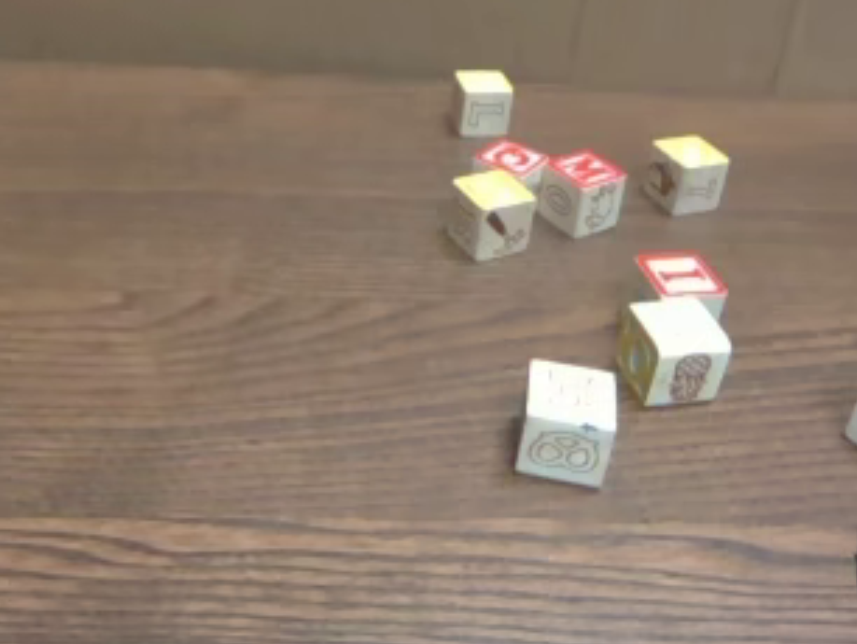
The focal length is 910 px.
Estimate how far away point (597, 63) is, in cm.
62.5
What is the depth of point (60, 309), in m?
0.383
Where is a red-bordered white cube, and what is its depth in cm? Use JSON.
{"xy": [583, 177], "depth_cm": 44.7}
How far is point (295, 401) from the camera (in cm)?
34.4
